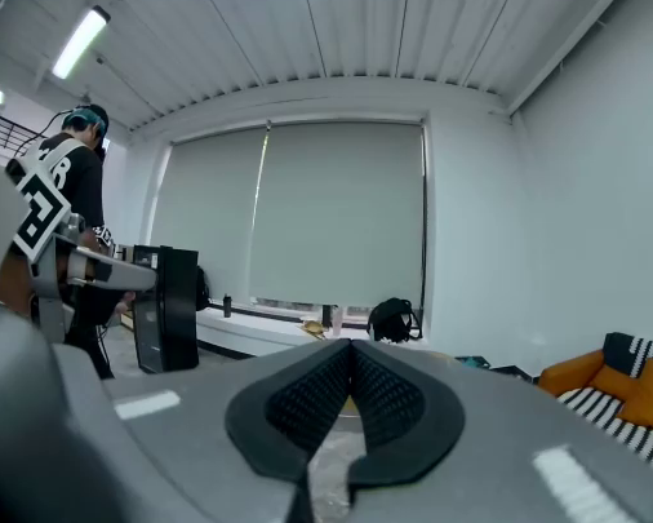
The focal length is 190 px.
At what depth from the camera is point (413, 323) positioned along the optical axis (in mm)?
1750

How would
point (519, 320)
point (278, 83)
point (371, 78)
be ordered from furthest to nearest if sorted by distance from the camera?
point (278, 83), point (371, 78), point (519, 320)

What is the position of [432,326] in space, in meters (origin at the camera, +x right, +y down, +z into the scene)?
(0.859, 0.546, 1.427)

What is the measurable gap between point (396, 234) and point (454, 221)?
52.9 cm

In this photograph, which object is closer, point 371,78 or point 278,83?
point 371,78

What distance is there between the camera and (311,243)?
184.3 centimetres

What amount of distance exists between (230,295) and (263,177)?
1.31 meters

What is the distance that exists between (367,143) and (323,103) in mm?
598

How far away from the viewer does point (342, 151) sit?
177.3 centimetres

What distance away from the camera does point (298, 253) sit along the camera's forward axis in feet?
6.13

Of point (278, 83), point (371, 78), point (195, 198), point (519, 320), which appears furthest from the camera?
point (195, 198)

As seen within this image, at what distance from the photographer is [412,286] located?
1692 mm

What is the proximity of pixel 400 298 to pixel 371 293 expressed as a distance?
10.80 inches

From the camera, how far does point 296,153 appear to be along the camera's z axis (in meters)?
1.86

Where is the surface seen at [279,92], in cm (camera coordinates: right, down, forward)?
(-55.1, -175.6, 163.1)

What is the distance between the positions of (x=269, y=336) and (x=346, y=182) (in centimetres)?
160.5

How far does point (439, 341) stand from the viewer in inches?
55.65

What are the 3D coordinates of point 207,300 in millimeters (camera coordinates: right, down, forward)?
(-1372, 453, 2098)

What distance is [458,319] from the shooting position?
1377 mm

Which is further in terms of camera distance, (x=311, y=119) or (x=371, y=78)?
(x=311, y=119)

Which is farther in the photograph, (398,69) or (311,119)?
(311,119)

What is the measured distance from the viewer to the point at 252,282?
6.472ft

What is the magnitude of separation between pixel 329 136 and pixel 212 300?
2214 millimetres
